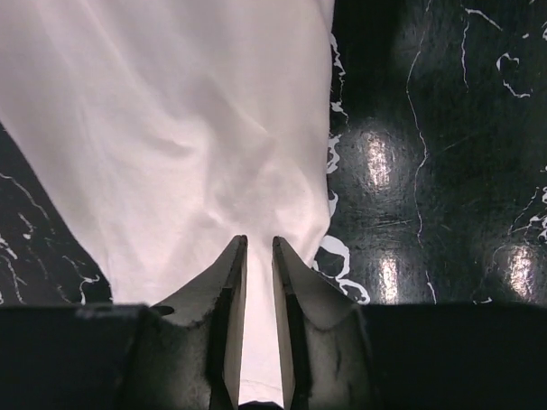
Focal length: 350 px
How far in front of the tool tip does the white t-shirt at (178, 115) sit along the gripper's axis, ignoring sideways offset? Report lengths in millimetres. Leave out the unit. 66
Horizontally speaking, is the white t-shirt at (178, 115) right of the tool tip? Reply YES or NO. NO
